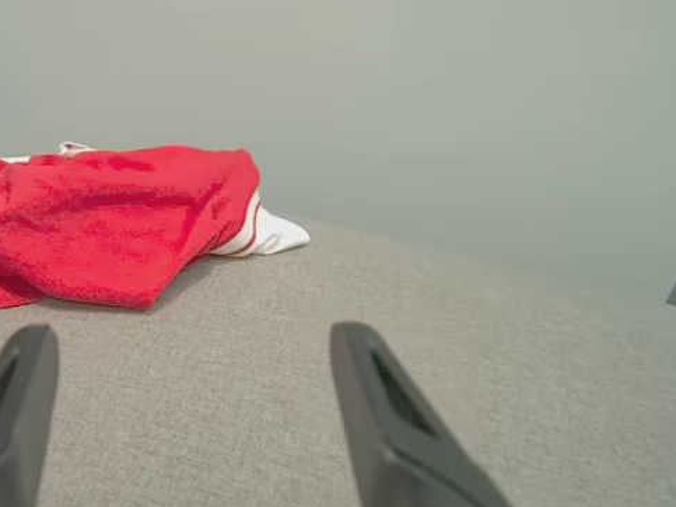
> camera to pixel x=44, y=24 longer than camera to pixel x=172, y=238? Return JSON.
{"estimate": true}
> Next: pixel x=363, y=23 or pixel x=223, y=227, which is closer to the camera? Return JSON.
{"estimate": "pixel x=223, y=227"}
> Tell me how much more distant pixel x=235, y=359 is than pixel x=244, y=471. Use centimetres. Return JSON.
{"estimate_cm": 6.1}
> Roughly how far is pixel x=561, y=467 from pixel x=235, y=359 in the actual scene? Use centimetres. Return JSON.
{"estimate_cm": 14.4}
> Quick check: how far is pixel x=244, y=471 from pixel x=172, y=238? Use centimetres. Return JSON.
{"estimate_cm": 14.8}
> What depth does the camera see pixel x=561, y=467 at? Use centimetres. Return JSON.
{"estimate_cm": 30.7}
